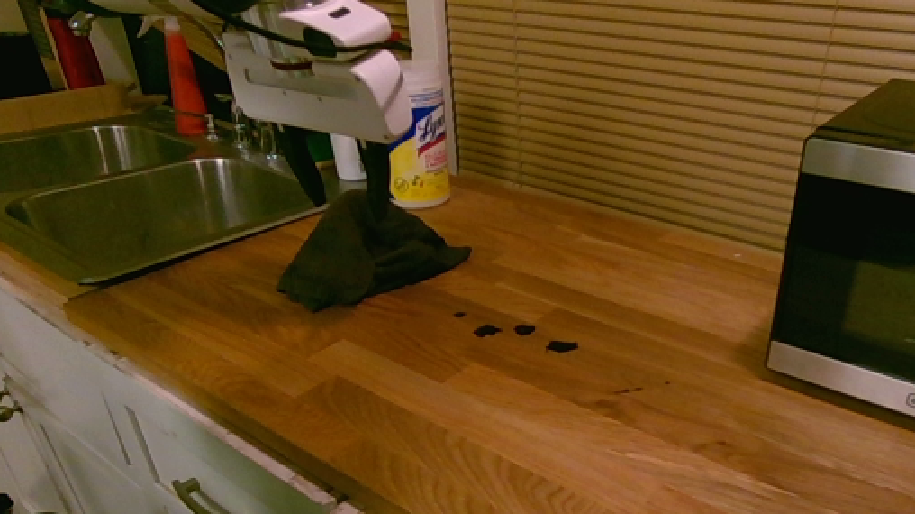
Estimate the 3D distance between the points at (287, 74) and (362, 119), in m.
0.090
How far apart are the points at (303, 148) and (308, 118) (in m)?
0.062
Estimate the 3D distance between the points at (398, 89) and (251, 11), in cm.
13.3
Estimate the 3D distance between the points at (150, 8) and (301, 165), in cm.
22.1
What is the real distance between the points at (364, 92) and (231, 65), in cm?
16.8
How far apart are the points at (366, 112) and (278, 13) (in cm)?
10.3
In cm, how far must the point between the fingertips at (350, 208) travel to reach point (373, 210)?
4.8
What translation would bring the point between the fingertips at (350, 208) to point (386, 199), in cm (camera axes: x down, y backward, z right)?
-0.4, 2.8, 4.5
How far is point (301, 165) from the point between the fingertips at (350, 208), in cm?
6.4
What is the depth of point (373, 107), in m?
0.632
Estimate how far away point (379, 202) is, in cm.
73.0
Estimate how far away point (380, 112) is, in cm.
63.4
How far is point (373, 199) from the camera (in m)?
0.723
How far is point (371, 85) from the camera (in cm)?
61.8
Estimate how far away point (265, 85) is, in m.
0.688
